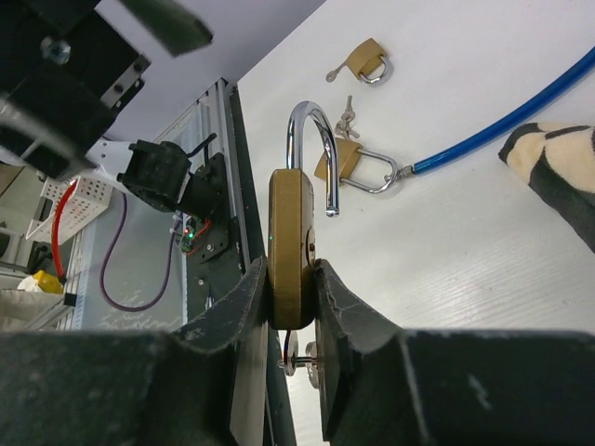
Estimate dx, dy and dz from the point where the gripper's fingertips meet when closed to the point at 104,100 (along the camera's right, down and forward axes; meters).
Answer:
(-0.127, -0.099, 0.091)

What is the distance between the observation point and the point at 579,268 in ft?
0.893

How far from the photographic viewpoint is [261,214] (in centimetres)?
52.6

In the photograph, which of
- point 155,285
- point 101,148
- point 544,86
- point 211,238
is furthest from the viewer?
point 155,285

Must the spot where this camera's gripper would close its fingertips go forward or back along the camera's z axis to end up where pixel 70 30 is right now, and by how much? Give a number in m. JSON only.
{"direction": "forward", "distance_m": 0.070}

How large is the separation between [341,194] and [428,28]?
0.237m

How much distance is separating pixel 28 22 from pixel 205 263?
385 mm

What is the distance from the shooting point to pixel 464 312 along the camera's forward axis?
1.022 ft

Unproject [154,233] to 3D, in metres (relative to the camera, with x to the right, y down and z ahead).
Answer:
(-0.273, 0.018, 0.694)

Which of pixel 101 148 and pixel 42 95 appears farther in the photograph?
pixel 101 148

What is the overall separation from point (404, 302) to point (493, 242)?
95mm

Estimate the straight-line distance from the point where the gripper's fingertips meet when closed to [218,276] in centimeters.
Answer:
39.7

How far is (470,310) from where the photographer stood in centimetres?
30.9

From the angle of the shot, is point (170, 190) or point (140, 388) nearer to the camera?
point (140, 388)

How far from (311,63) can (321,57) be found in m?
0.018

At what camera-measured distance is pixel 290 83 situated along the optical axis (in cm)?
59.4

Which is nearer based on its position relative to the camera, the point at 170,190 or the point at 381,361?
the point at 381,361

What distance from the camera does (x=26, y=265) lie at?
386.9 cm

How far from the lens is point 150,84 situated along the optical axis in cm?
73.8

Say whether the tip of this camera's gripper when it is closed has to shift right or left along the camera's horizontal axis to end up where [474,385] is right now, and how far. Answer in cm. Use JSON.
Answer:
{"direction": "right", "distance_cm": 1.8}

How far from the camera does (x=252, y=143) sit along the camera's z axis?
0.602 m

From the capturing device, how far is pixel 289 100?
0.580 metres

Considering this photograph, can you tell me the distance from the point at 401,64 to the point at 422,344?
489 millimetres

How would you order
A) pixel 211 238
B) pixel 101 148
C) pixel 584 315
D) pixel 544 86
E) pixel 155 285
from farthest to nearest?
pixel 155 285
pixel 211 238
pixel 101 148
pixel 544 86
pixel 584 315

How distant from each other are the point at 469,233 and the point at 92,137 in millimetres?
314

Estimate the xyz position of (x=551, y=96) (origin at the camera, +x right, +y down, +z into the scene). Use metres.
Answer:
(0.229, -0.115, 0.323)

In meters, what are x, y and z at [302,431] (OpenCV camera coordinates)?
(0.005, 0.211, 0.366)
